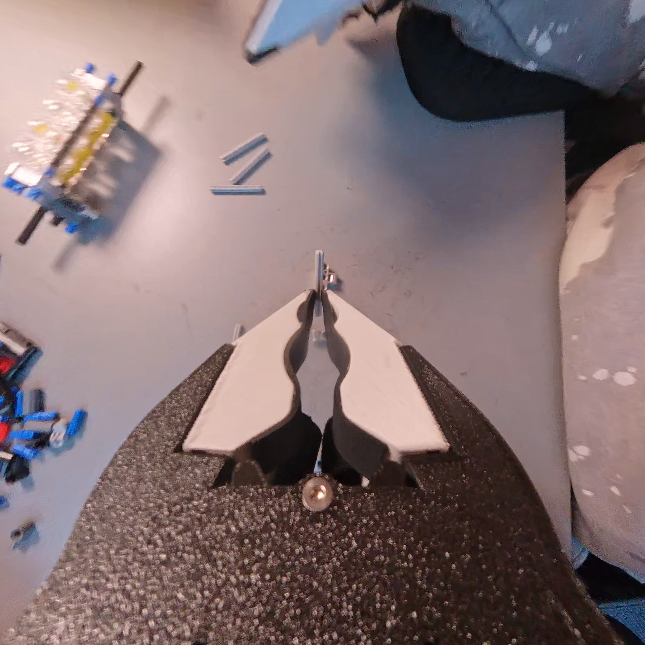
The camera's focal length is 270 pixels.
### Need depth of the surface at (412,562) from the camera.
4.4 cm.

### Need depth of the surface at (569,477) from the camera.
21.4 cm.

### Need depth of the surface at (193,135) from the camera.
21.2 cm.

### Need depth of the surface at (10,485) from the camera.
17.8 cm.

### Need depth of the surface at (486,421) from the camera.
7.1 cm.

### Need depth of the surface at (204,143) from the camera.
21.2 cm.

